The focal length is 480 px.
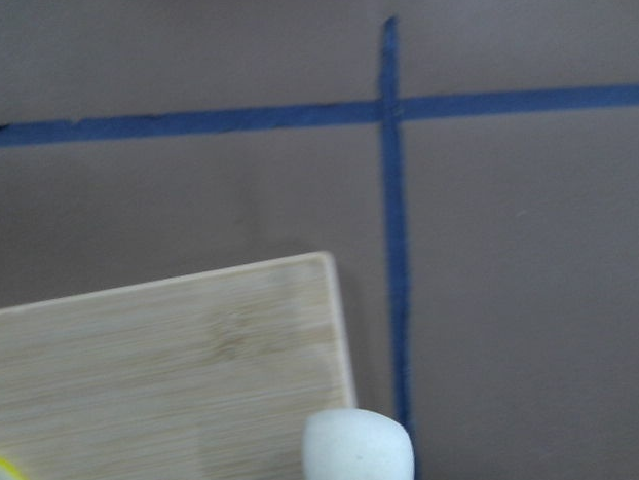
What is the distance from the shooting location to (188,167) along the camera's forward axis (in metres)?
0.202

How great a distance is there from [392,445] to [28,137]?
18.8 centimetres

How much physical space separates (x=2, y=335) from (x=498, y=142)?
21.5cm

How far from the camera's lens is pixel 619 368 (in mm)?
206

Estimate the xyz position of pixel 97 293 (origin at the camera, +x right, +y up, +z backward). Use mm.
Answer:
(-85, -21, -183)

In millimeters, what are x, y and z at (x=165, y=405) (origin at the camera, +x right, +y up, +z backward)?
(-58, -62, -179)

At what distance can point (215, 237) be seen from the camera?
200 mm

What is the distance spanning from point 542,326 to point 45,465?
205 millimetres

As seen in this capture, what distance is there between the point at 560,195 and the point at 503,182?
26mm

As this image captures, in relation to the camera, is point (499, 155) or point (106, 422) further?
point (499, 155)

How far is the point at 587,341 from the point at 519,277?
0.133ft

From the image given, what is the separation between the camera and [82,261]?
0.647 ft

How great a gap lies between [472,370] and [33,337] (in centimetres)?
17.5

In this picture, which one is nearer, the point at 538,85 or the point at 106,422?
the point at 106,422

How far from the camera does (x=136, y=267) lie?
0.649 ft

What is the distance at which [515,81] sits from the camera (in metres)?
0.211

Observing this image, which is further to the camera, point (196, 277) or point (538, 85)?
point (538, 85)

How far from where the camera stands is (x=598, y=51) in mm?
214

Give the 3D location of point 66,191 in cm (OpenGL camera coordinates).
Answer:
(-10.6, 2.0, -19.9)

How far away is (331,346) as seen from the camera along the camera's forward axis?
0.601ft

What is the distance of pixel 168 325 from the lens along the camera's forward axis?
18.1cm
